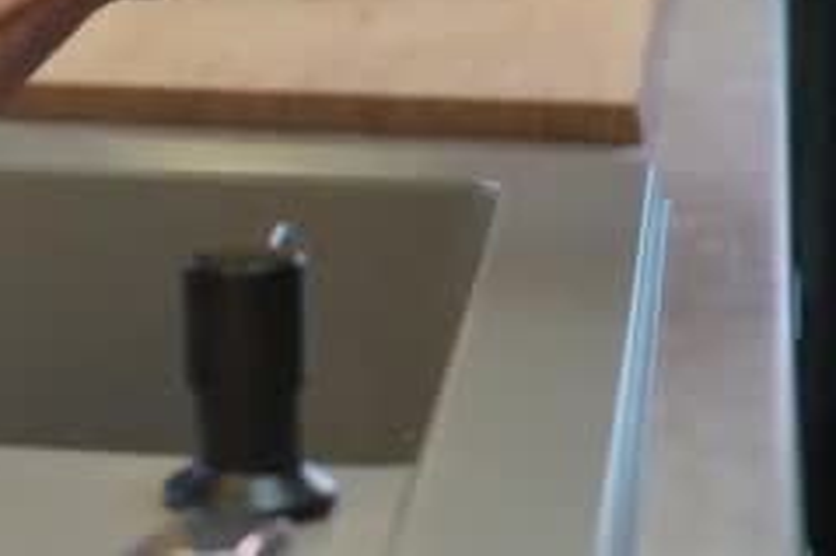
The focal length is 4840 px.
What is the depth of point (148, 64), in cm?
186.9
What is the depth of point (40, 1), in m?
1.449
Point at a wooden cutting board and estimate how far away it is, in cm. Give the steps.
Position in the image: (390, 43)
Endpoints: (33, 78), (655, 22)
Size in the image = √((655 − 33)² + (78 − 22)²) = 625 px
True size ≈ 24.5 cm
Distance = focal length × true size / size in the image = 4840 × 24.5 / 625 = 189.7 cm
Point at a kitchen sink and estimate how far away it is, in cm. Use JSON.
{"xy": [19, 278], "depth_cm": 174.7}
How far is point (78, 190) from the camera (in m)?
1.735
